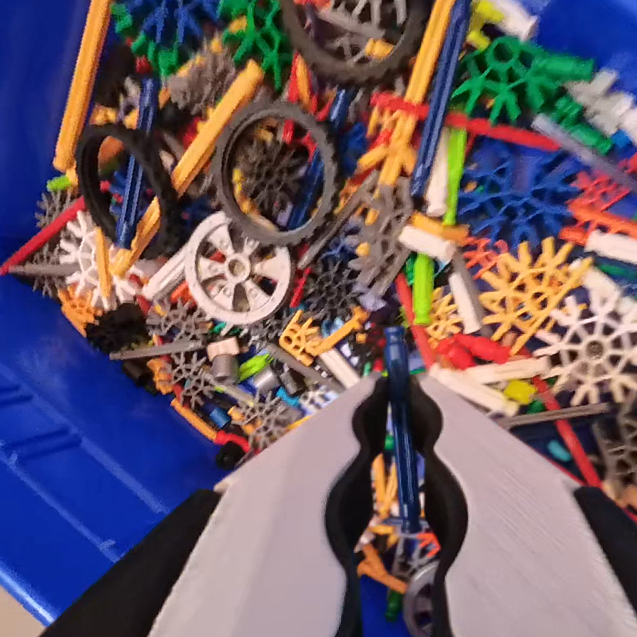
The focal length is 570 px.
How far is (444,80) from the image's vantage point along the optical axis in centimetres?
18.3

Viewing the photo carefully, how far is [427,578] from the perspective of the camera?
0.20 m

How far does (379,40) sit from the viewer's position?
0.20m

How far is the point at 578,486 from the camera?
0.09 m

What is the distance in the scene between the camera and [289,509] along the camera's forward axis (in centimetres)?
8.8

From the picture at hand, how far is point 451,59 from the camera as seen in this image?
18.1cm

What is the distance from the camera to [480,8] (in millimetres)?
183

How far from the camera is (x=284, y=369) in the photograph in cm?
22.4

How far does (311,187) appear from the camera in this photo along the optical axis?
21.1 centimetres
